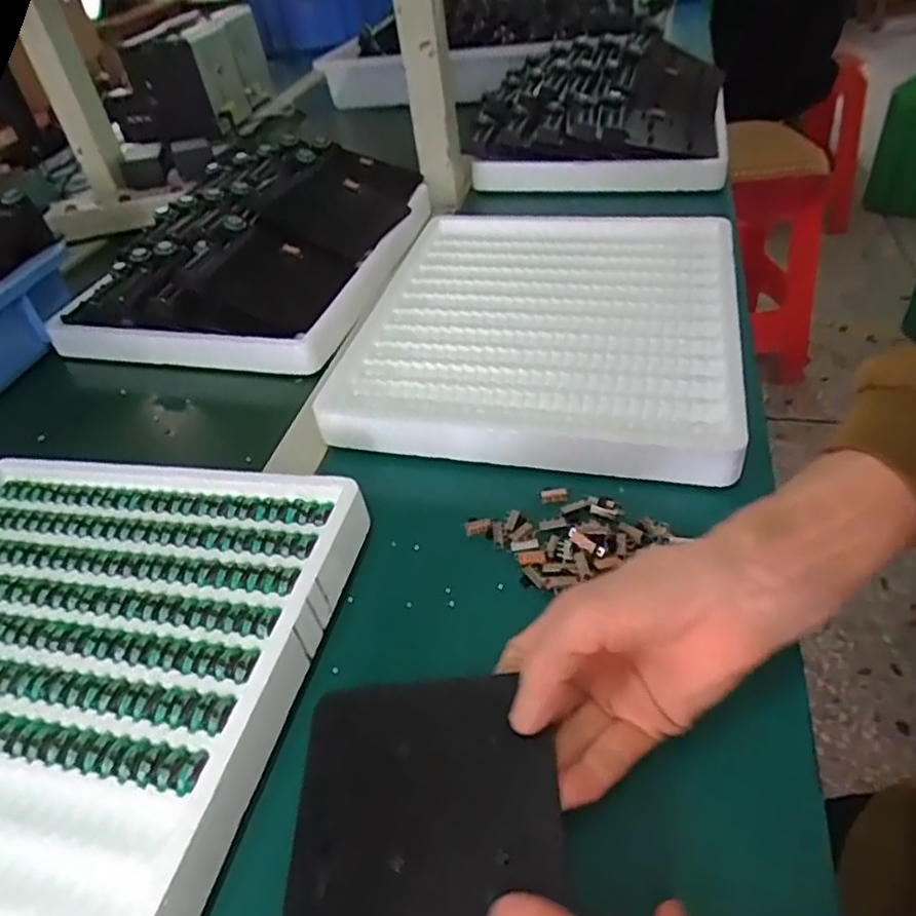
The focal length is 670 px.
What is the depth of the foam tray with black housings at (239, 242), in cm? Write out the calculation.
Edges: (51, 342), (426, 189)
Physical span ≈ 41.4 cm
Span in pixels = √((426 − 51)² + (342 − 189)²) = 405 px
Depth = focal length × physical span / span in pixels = 670 × 41.4 / 405 = 68.5 cm
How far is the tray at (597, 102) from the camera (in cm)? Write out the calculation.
Edges: (472, 125), (725, 120)
Physical span ≈ 31.8 cm
Span in pixels = √((725 − 472)² + (125 − 120)²) = 253 px
Depth = focal length × physical span / span in pixels = 670 × 31.8 / 253 = 84.2 cm
